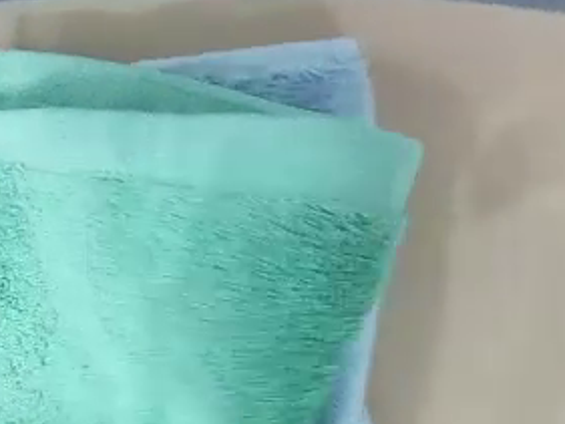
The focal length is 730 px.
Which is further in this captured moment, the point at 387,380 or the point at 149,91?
the point at 387,380

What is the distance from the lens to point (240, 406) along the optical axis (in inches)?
7.70

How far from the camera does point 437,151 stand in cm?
23.0

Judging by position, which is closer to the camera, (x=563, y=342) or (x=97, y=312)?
(x=97, y=312)

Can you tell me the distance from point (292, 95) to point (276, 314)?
6.2cm

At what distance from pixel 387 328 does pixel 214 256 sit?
8.3 centimetres

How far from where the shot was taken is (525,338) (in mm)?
238

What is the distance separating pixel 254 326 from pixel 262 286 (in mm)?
11

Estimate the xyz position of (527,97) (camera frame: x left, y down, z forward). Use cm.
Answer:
(-7.7, -3.7, 22.1)

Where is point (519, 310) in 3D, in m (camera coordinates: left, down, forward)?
(-0.080, 0.030, 0.236)

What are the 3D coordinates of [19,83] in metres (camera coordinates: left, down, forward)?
(0.081, -0.042, 0.218)

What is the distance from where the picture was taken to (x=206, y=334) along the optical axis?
0.636ft

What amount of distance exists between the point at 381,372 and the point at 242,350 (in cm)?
7.7

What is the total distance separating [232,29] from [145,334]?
103mm

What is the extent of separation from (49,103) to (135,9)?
0.048 metres

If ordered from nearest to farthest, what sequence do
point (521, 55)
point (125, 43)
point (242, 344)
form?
point (242, 344) < point (521, 55) < point (125, 43)

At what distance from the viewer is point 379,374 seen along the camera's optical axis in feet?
0.828

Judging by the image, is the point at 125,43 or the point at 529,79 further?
the point at 125,43

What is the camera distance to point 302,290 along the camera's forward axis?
0.191 m

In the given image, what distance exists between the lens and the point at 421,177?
0.233 metres

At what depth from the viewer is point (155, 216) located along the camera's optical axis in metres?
0.194

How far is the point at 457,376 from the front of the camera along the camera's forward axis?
246mm

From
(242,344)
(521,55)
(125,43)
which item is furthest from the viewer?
(125,43)
